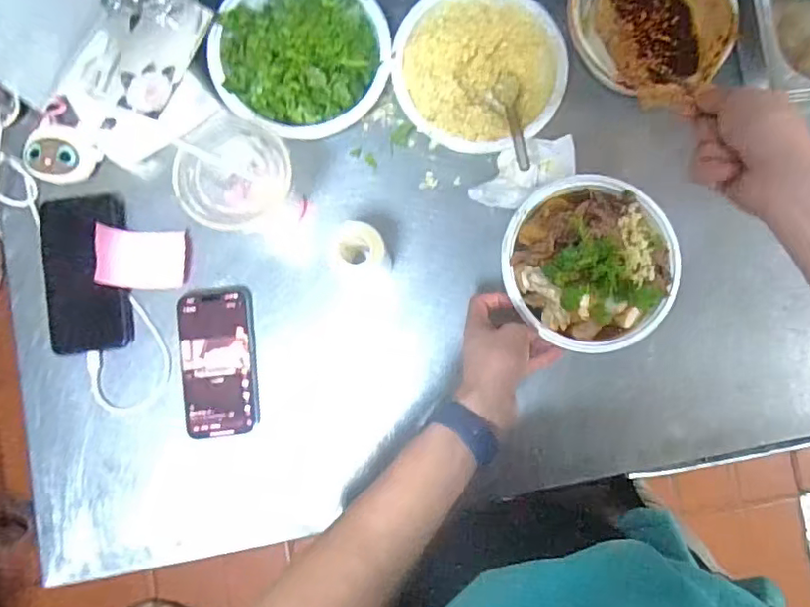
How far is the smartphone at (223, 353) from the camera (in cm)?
59.1
